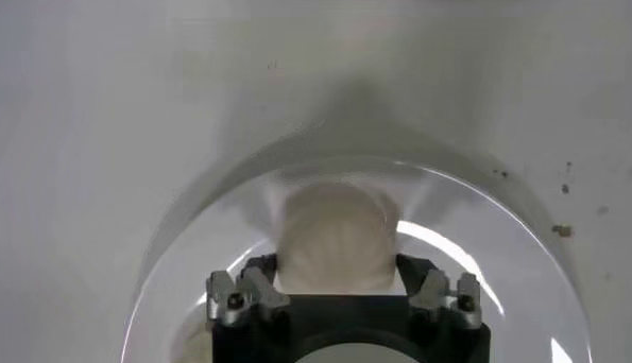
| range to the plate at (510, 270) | 23.5 centimeters. |
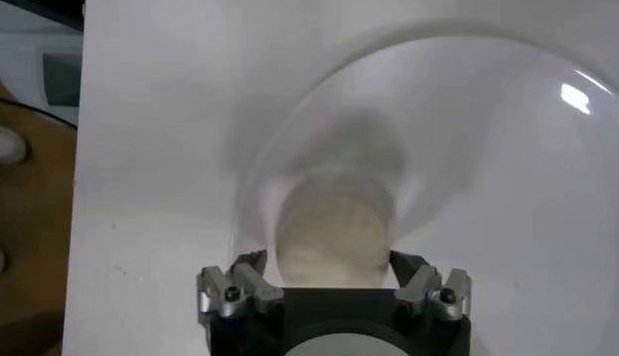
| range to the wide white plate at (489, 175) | 23.9 centimeters. |
